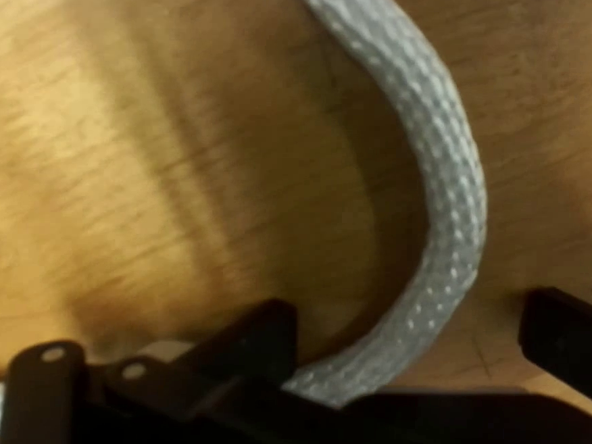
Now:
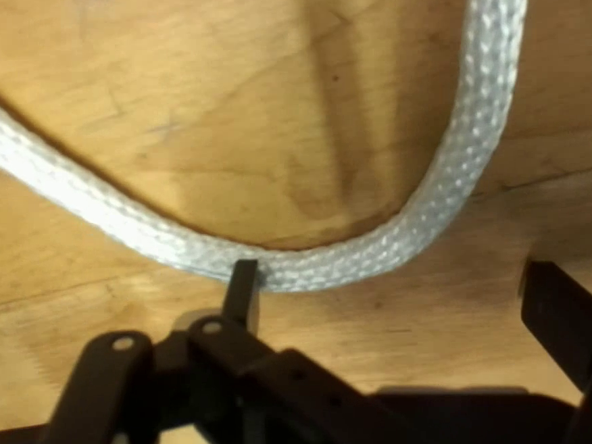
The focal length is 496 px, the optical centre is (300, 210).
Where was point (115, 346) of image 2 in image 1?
on the gripper
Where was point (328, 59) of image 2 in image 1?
out of view
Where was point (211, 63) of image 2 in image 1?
out of view
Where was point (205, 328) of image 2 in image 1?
on the gripper
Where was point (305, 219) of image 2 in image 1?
out of view
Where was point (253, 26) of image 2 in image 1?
out of view
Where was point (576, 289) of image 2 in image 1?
on the gripper
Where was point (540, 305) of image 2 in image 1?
on the gripper
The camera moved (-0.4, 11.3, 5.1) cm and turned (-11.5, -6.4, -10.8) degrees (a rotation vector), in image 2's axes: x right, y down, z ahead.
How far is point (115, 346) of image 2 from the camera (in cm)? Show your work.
In image 1: it moves with the camera, so can't triangulate
Estimated depth ≈ 10.5 cm
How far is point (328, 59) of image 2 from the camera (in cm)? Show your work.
In image 1: out of view, so can't triangulate
Estimated depth ≈ 12.9 cm
